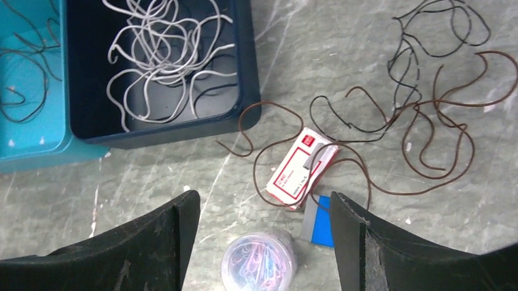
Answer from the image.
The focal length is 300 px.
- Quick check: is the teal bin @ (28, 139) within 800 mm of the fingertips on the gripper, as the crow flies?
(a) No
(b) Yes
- b
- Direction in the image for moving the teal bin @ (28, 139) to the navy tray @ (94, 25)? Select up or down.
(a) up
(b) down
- a
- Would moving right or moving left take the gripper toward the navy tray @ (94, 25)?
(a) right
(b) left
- b
